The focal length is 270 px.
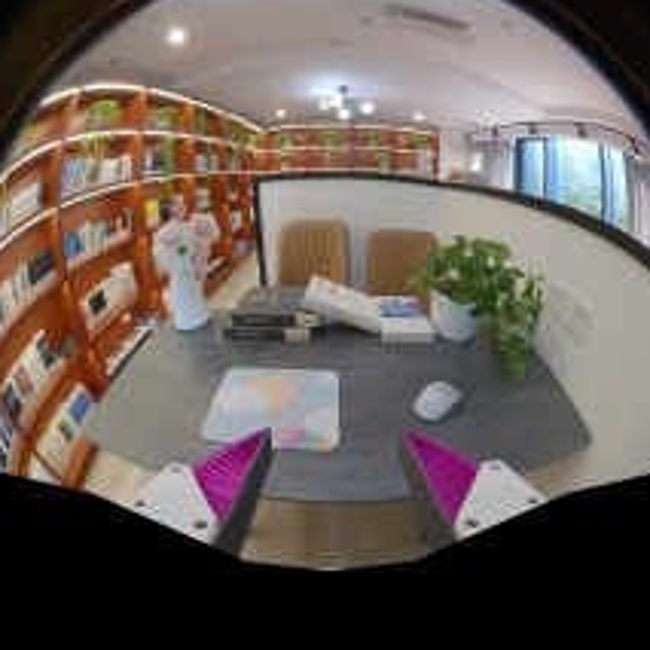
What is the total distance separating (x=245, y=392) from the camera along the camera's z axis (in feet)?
1.723

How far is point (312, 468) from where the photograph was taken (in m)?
0.378

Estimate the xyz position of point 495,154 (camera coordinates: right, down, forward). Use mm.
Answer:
(2638, -2684, 2811)

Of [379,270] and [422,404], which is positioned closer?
[422,404]

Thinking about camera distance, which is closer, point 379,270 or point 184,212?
point 184,212

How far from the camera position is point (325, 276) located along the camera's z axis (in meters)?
1.562

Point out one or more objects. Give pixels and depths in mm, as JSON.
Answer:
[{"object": "white mouse", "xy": [437, 398], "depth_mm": 449}, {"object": "potted plant", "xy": [486, 294], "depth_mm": 521}, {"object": "grey table", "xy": [172, 401], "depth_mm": 492}]

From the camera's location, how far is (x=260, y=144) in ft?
12.530

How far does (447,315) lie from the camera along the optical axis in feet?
2.098

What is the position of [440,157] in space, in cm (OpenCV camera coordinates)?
(204.8, -301.2, 372.6)

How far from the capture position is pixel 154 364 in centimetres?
59.7

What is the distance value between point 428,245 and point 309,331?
0.922m

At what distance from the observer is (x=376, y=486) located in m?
0.344

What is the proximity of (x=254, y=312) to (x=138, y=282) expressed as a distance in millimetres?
1745

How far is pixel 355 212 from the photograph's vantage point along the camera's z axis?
1.508 metres

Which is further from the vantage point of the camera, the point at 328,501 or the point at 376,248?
the point at 376,248

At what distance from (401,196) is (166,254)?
135.0 centimetres

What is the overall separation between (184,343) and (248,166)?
403.0cm
